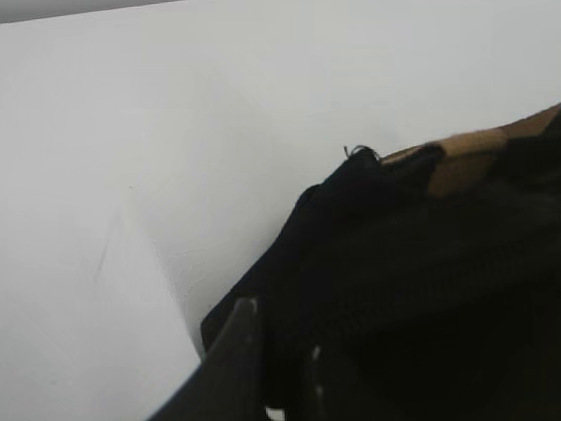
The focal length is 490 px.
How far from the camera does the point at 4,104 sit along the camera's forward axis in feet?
0.994

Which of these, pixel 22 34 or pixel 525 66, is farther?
pixel 525 66

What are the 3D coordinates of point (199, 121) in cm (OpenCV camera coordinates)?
(-5.6, -6.2, 34.1)

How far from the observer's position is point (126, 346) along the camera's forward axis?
25.1cm

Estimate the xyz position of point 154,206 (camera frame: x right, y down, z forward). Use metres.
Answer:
(-0.076, -0.002, 0.297)

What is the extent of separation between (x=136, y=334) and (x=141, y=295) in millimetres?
22

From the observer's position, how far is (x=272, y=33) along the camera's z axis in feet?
1.344

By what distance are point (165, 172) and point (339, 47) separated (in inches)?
8.00

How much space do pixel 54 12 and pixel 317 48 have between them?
0.208 m

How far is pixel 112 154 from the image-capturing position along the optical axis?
0.307m

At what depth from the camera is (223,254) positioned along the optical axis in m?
0.293

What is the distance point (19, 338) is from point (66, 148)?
0.117 m

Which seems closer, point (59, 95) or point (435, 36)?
point (59, 95)

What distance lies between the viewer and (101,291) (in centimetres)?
26.2

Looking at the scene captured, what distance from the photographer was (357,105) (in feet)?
1.291

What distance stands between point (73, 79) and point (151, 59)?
0.190 ft

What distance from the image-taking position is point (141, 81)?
345 mm

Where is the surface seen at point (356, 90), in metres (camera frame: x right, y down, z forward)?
(0.061, -0.098, 0.402)

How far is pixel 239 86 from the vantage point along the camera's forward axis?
14.50 inches

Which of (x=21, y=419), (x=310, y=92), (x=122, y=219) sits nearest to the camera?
(x=21, y=419)

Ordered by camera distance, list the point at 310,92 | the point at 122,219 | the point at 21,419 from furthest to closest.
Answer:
the point at 310,92, the point at 122,219, the point at 21,419

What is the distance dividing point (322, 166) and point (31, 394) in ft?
0.727
